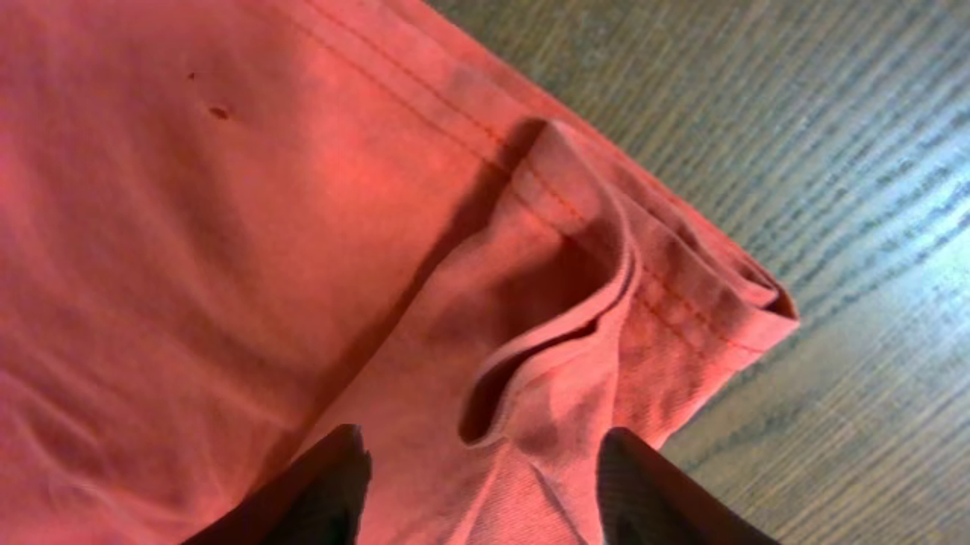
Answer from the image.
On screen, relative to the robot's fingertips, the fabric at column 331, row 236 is higher.
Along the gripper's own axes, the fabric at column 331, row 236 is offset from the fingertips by 3.9cm to the left, 2.6cm up and 4.8cm forward.
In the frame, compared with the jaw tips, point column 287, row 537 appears lower.
